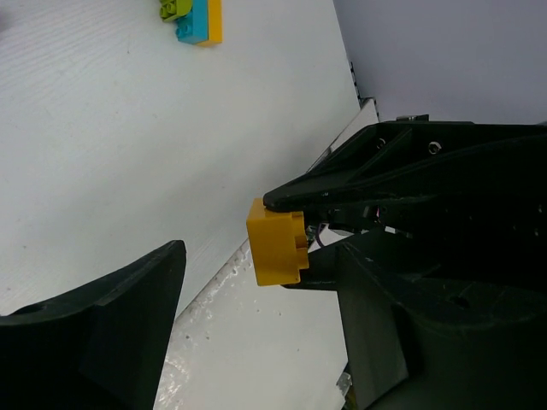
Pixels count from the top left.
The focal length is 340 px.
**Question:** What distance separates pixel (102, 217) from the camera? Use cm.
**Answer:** 34.6

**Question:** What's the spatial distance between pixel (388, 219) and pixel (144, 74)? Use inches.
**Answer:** 11.8

